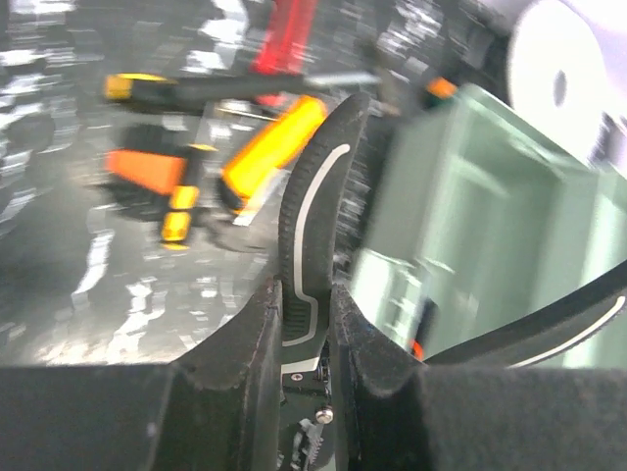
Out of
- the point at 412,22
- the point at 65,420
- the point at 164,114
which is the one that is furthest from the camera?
the point at 412,22

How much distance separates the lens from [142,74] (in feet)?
1.020

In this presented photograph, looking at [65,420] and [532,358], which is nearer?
[65,420]

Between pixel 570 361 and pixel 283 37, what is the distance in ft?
1.408

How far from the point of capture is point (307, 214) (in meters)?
0.126

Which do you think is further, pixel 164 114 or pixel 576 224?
pixel 576 224

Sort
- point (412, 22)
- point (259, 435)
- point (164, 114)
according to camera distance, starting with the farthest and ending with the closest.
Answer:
point (412, 22)
point (164, 114)
point (259, 435)

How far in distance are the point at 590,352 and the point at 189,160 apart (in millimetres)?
455

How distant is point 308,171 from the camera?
122mm

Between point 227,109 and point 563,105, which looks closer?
point 227,109

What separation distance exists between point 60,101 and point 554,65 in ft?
1.777

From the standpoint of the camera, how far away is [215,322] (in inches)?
14.61

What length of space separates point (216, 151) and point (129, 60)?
93 mm

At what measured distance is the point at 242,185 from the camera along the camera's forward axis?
0.355 meters

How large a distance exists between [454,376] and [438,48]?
1.761ft

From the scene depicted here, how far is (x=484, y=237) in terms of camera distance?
1.781ft

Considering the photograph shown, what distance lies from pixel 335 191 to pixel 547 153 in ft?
1.259

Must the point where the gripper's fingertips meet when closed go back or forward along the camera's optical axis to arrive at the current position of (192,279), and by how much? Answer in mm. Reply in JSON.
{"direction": "forward", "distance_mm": 209}

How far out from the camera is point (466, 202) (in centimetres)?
52.7

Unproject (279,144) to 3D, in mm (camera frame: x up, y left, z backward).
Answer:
(79, 30, -372)

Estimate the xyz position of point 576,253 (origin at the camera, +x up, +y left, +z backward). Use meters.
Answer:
(-0.017, -0.243, -0.389)

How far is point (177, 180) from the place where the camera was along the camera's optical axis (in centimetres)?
33.1

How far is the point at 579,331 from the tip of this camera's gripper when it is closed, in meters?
0.095

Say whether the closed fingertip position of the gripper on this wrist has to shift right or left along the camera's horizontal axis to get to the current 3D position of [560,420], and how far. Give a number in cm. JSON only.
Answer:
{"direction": "right", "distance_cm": 2.1}

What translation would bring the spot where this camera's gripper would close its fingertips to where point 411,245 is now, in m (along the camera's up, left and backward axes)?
(0.010, -0.088, -0.219)

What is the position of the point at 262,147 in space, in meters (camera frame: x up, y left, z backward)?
(0.076, 0.044, -0.367)

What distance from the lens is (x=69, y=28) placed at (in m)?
0.299
